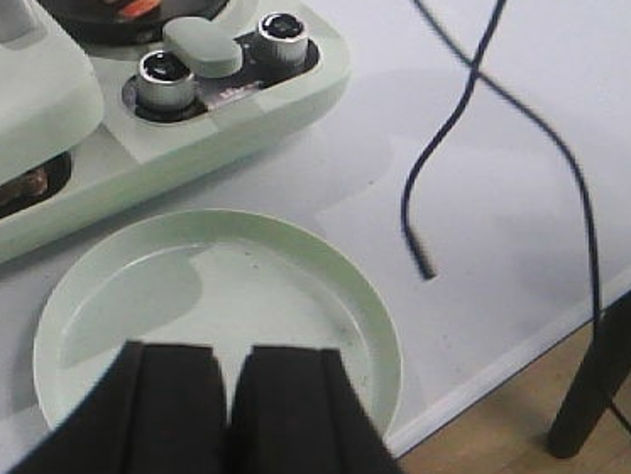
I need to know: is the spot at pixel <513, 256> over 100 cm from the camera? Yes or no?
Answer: no
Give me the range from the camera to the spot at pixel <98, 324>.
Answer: Roughly 17.1 in from the viewpoint.
